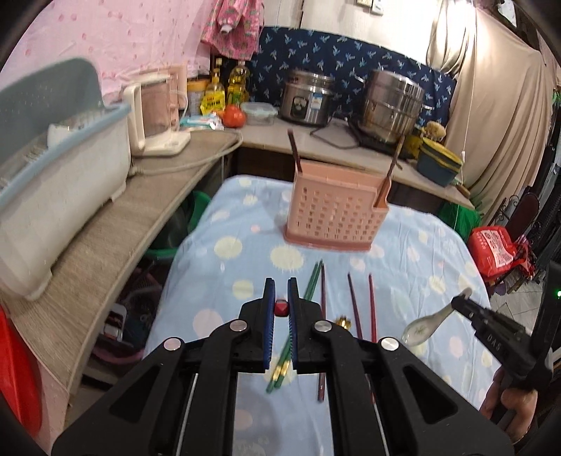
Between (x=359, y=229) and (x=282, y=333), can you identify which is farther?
(x=359, y=229)

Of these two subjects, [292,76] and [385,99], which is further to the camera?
[292,76]

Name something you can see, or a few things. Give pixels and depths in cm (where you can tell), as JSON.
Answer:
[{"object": "rice cooker", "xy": [306, 97], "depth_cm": 80.9}, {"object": "steel steamer pot", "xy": [390, 106], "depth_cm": 69.3}, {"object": "kettle", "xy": [153, 113], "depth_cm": 51.3}, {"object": "large plastic tub", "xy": [59, 168]}, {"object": "red chopstick", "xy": [281, 309]}, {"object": "pink perforated utensil basket", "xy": [334, 214], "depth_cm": 36.5}]

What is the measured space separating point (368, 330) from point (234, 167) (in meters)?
0.800

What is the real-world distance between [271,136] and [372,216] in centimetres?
53.5

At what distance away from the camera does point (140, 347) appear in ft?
1.349

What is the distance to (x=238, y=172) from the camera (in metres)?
0.898

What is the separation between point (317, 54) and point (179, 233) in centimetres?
109.8

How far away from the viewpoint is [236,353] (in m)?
0.066

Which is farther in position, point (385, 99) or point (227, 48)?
point (227, 48)

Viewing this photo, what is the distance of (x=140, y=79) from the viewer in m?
0.348

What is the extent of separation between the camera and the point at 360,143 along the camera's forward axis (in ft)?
2.800

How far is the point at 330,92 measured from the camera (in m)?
0.819

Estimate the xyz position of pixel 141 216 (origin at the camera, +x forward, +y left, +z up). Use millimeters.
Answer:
(324, 247, 20)

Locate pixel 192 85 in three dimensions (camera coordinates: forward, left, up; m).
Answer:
(0.698, 0.367, 0.589)

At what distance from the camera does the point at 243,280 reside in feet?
1.104

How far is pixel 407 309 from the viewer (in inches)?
12.76

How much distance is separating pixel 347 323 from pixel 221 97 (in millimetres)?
897
